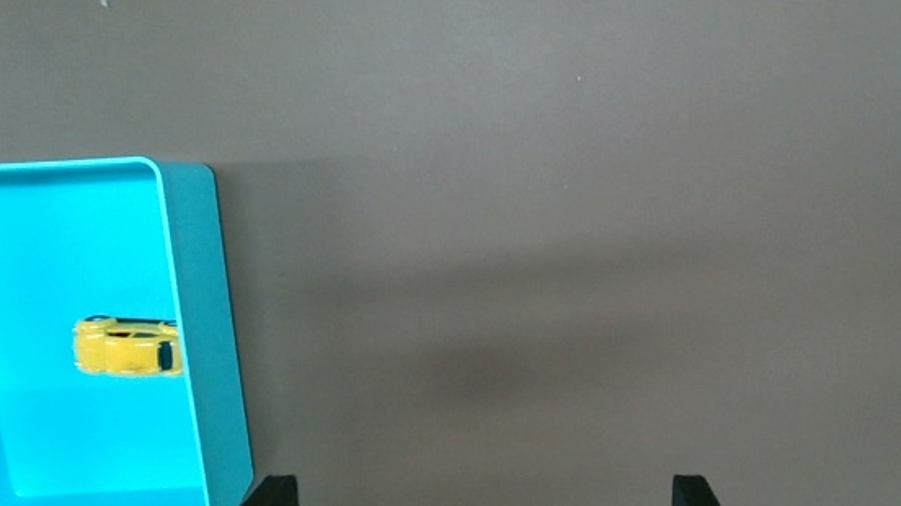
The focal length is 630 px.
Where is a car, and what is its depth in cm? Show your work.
Pixel: (129, 346)
Edge pixels: (128, 319), (128, 376)
Span in the image = 376 - 319 = 57 px
Physical span ≈ 5.0 cm
Distance from the camera = focal length × physical span / span in the image = 630 × 5.0 / 57 = 55.3 cm
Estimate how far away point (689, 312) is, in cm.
57.6
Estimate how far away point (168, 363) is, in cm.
53.9
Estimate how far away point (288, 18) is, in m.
0.523
